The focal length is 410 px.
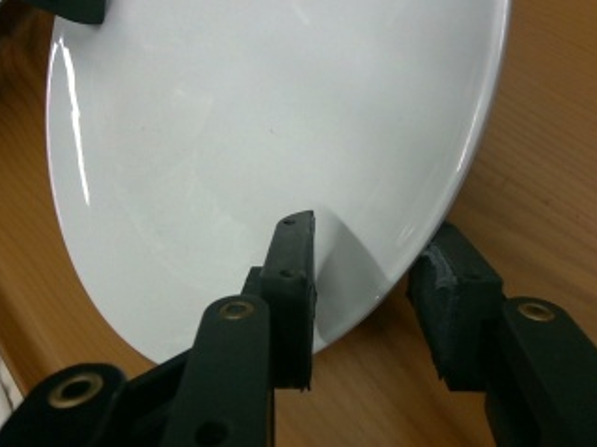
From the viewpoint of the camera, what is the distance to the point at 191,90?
152 mm

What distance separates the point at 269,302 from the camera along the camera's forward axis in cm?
7.4

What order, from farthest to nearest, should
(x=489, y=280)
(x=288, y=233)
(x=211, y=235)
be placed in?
1. (x=211, y=235)
2. (x=288, y=233)
3. (x=489, y=280)

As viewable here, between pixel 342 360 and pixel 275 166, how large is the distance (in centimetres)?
6.7

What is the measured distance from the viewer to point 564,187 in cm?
12.3

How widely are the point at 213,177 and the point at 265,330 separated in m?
0.09

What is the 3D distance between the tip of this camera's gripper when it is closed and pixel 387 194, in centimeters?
2.5

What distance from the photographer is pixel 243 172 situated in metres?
0.14

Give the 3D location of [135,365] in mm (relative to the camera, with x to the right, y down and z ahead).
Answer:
(-63, 56, 163)

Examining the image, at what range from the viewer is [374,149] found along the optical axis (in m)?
0.09

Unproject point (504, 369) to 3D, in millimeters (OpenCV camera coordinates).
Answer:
(34, 24, 65)

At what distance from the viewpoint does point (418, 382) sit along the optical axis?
12.4 cm

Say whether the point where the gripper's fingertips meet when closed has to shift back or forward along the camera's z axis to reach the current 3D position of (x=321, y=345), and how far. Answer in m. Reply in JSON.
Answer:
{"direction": "back", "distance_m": 0.022}

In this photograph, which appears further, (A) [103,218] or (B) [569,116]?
(A) [103,218]

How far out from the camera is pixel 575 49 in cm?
13.2

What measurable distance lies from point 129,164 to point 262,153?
74 millimetres

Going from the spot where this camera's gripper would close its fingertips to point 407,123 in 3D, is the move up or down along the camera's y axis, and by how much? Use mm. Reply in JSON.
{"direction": "up", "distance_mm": 28}

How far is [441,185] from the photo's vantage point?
0.08m

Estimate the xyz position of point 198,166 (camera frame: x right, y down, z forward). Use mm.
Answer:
(-36, -21, 152)

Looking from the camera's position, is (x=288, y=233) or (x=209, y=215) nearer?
(x=288, y=233)

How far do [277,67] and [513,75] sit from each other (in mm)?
85

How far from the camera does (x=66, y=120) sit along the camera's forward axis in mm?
187

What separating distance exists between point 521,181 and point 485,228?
19 millimetres

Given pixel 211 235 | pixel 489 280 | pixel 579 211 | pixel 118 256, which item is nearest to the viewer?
pixel 489 280

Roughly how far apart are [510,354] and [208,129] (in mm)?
121

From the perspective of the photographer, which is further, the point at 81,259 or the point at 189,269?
the point at 81,259

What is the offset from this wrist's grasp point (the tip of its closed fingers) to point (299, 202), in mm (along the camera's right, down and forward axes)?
(-17, -12, 4)
